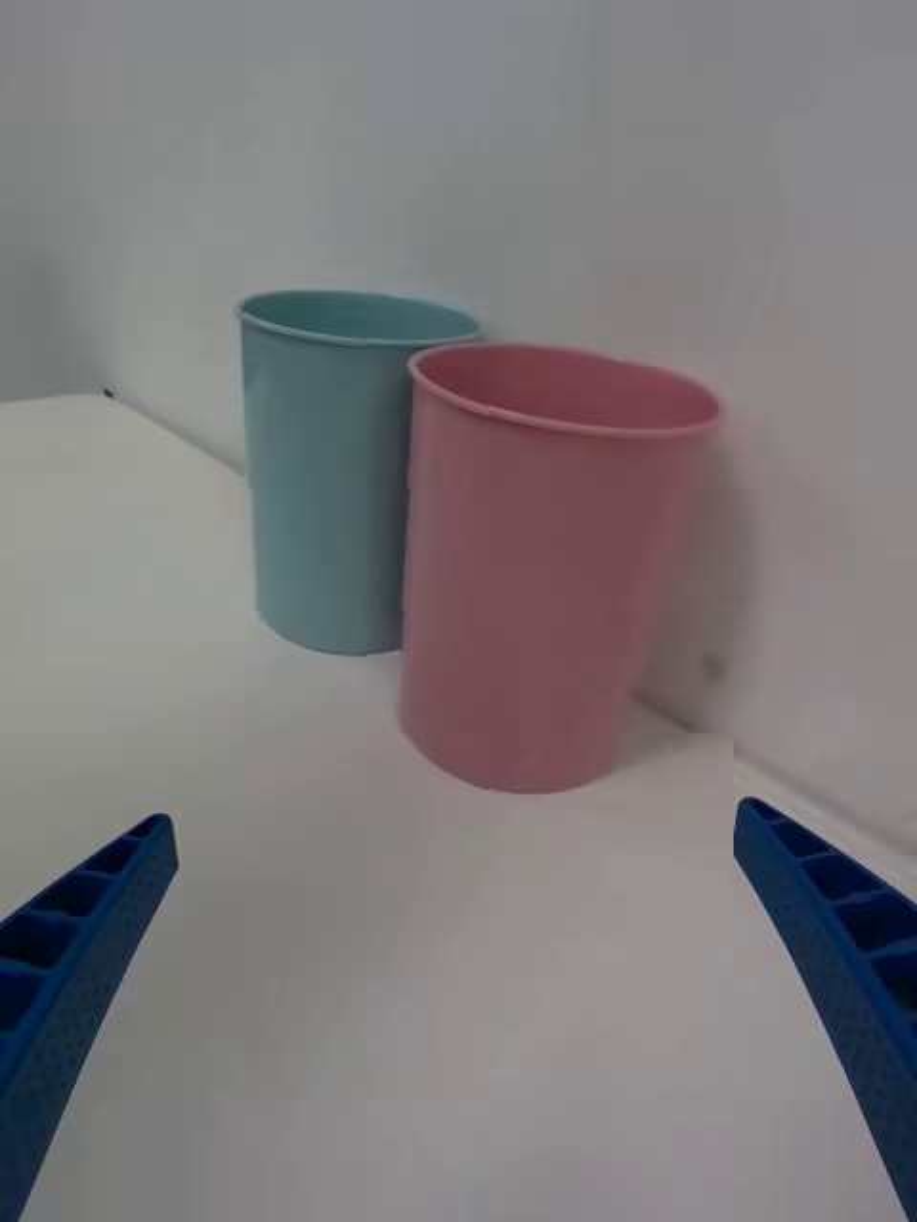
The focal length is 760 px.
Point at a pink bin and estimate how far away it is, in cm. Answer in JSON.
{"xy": [547, 571], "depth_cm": 36.8}
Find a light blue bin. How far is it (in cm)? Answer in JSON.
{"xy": [335, 476], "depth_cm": 47.2}
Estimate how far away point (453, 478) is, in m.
0.37
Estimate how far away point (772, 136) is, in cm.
36.9
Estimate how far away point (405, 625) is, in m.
0.46
